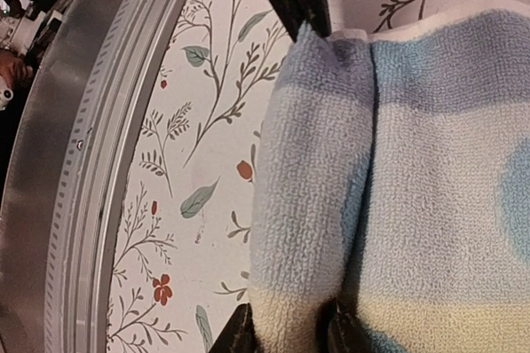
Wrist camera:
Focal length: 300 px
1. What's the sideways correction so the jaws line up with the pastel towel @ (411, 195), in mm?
right by 37
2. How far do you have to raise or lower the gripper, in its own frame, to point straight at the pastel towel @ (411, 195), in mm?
up by 41
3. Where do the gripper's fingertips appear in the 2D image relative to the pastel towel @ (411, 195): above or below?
below
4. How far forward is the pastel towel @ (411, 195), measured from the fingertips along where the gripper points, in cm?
1.1
